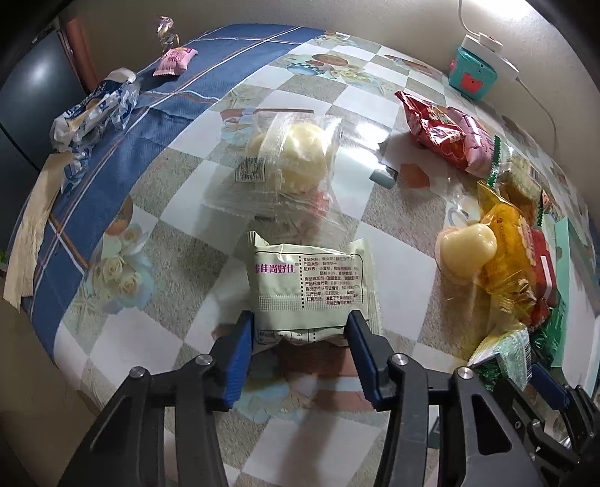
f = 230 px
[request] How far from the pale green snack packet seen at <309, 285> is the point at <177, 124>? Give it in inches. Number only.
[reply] 8.0
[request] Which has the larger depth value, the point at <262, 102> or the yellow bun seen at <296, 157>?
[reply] point at <262, 102>
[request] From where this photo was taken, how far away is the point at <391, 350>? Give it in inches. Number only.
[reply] 3.2
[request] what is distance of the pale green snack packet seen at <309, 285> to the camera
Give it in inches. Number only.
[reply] 4.4
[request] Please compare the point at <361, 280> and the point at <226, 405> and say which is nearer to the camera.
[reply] point at <226, 405>
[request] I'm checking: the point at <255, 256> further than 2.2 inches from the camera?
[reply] Yes.
